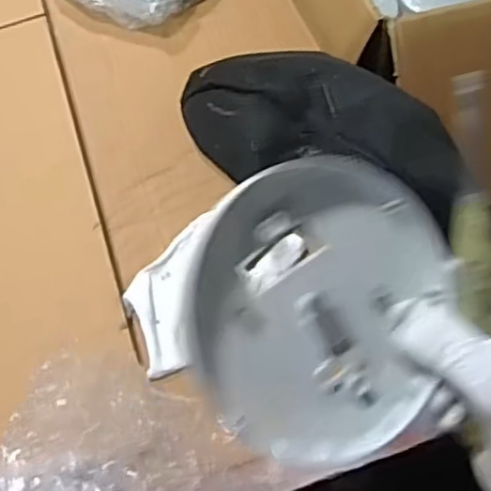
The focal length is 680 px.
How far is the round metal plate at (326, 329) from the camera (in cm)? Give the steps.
Edge pixels: (318, 155), (318, 471)
Real size ≈ 15.1 cm
Size in the image = 471 - 155 = 316 px
Distance = focal length · real size / size in the image = 680 · 15.1 / 316 = 32.5 cm
